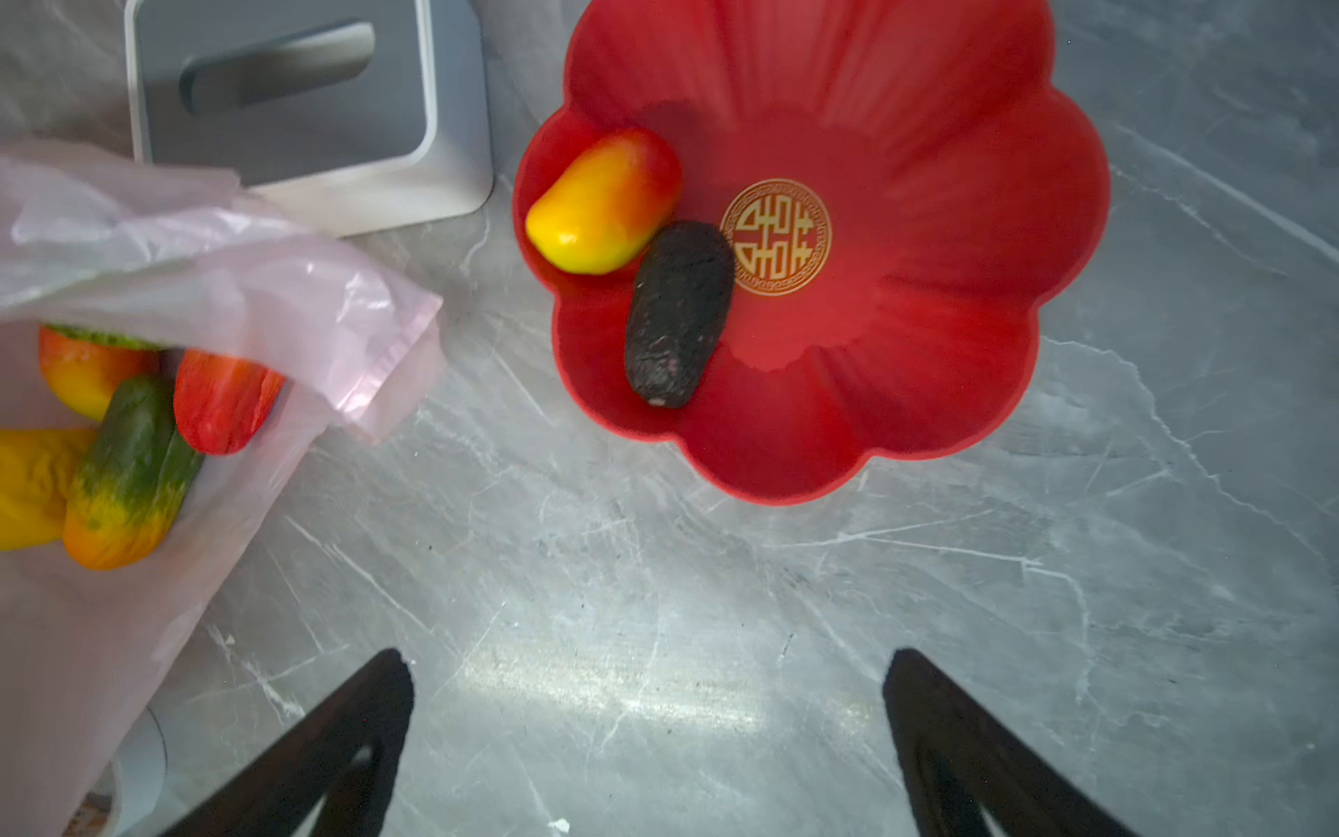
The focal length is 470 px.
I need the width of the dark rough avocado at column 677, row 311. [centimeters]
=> I'd estimate 4.4 centimeters.
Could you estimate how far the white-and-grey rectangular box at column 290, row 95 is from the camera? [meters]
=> Somewhere near 0.243 meters.
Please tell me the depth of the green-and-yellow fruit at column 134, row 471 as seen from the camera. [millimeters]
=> It's 285 millimeters away.
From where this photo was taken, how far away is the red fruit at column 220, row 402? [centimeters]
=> Looks like 27.9 centimeters.
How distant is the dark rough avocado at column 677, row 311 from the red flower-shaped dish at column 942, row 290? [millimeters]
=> Looks like 133 millimeters.
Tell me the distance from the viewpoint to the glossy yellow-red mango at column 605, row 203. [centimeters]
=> It's about 21.1 centimeters away.
